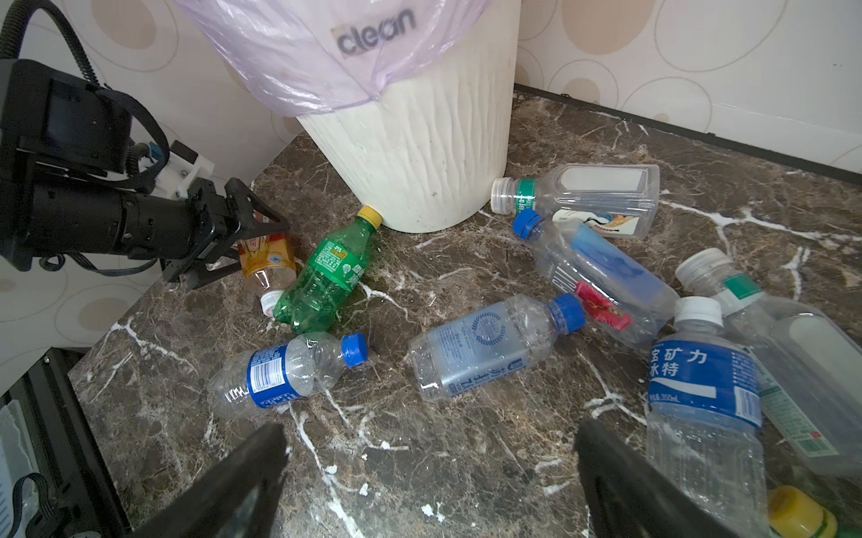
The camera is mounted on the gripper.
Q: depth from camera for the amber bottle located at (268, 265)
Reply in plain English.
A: 14 inches or so.
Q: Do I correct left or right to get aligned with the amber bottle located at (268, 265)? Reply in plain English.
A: I'd say left.
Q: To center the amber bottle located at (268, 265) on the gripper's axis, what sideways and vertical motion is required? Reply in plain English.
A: Move 8 inches left and 3 inches down.
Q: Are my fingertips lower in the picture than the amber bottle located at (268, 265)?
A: Yes.
